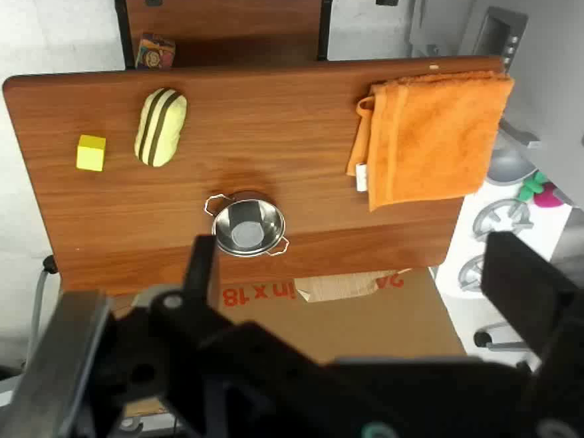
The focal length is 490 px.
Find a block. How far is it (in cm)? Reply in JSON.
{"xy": [92, 144], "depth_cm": 57.4}
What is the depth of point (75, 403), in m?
0.083
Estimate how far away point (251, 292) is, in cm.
77.9
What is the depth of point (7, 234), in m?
1.544
